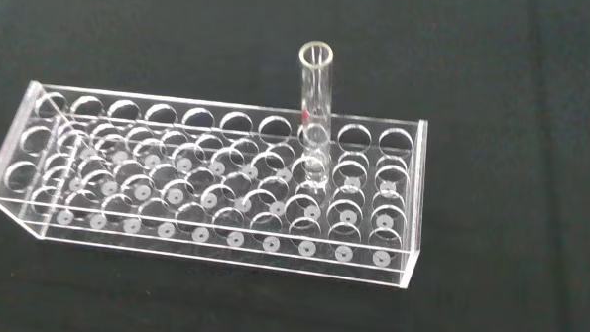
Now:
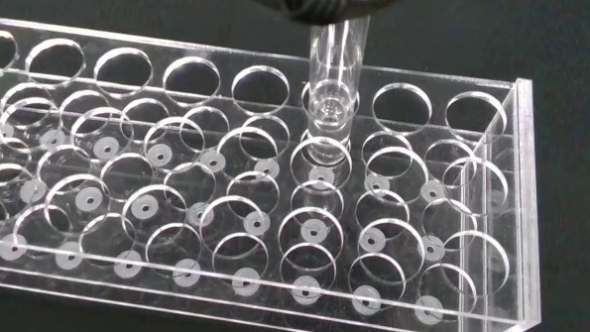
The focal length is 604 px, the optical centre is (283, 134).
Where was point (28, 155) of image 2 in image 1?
[142, 170]
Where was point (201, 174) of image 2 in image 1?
[243, 181]
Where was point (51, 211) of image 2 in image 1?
[153, 204]
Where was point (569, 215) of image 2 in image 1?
[471, 200]
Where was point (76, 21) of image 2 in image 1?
[160, 85]
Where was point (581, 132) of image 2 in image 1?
[483, 147]
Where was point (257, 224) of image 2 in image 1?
[277, 209]
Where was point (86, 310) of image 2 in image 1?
[177, 261]
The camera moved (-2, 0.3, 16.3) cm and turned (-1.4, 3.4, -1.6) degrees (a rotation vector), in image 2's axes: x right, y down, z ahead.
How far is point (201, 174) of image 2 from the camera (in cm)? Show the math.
In image 1: (243, 181)
Lens distortion: small
Corrected for the turn = (243, 181) rotated by (1.4, -3.4, 1.6) degrees = (206, 165)
Shift in y = 165 - 174 = -9 px, too small to triangulate
Depth by eye ~ 26.2 cm
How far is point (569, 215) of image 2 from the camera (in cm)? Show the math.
In image 1: (471, 200)
Lens distortion: small
Corrected for the turn = (471, 200) rotated by (1.4, -3.4, 1.6) degrees = (430, 189)
Shift in x = 430 - 569 = -139 px
Pixels from centre = 430 - 283 = 147 px
Depth = (focal length * move right - pixels from centre * move ahead) / shift = (604 * (-2) - 147 * 16.3) / (-139) = (-1208 - 2396.1) / (-139) = -3604.1 / (-139) = 25.9 cm
